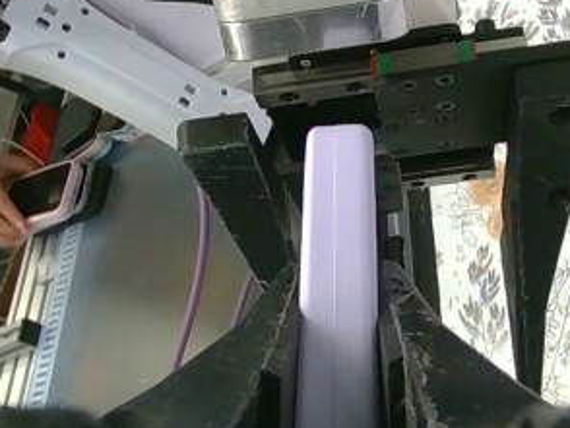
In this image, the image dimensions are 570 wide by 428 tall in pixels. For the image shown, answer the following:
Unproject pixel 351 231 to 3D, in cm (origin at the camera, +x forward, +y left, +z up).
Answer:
(12.0, -1.1, -0.3)

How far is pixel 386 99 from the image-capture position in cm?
21.8

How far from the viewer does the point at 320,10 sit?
6.30 inches

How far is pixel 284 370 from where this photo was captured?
0.317 ft

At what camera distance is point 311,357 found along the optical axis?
10.6cm

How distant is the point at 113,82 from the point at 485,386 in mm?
464

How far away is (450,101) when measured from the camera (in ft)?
0.718

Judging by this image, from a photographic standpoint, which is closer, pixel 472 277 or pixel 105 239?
pixel 472 277

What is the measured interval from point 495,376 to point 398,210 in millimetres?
199

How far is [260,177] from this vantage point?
0.223 metres

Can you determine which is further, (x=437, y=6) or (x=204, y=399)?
(x=437, y=6)

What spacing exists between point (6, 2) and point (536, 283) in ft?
1.267

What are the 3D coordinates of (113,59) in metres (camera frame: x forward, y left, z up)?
(0.513, 0.114, 0.104)

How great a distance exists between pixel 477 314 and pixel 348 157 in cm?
45.4

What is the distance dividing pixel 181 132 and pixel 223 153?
0.046 feet

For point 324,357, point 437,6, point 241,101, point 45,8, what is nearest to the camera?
point 324,357

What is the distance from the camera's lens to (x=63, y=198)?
96.2cm

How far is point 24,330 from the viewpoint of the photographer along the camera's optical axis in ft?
3.052

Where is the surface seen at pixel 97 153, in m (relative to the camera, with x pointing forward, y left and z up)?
(1.021, 0.245, 0.080)

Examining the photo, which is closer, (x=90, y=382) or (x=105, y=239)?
(x=90, y=382)

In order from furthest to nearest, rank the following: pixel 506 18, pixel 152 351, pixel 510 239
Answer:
pixel 152 351
pixel 506 18
pixel 510 239

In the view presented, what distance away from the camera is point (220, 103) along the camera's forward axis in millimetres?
549

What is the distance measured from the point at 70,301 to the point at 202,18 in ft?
1.216
